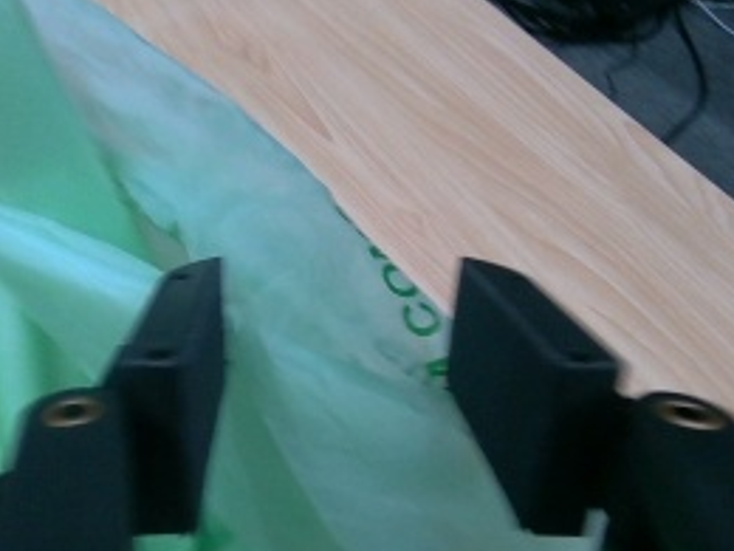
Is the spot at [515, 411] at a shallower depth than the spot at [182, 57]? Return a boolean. true
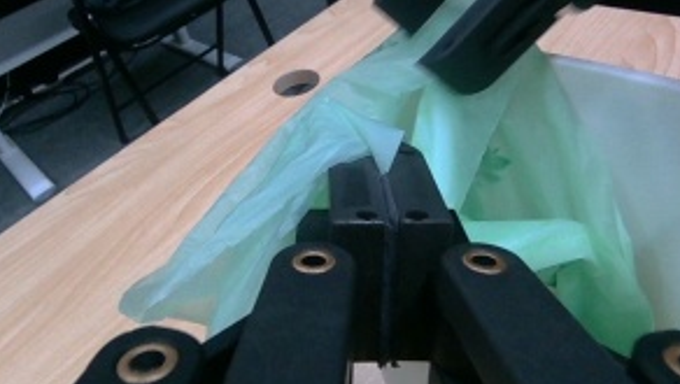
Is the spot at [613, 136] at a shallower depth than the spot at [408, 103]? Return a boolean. false
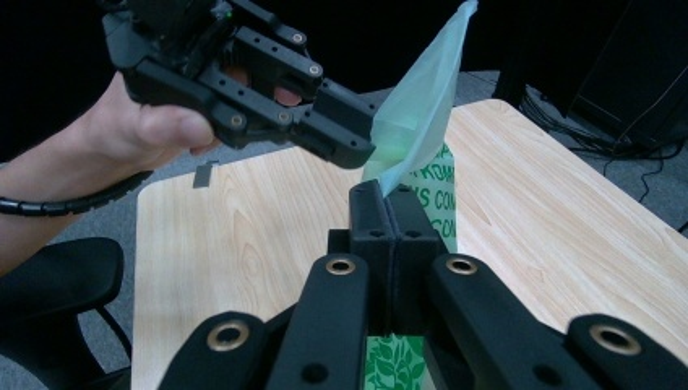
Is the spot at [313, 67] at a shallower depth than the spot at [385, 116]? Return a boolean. false
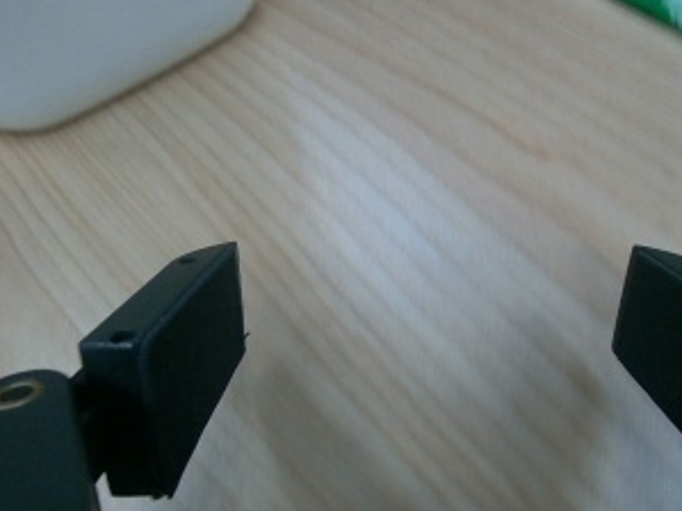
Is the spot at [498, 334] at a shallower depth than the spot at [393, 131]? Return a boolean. true
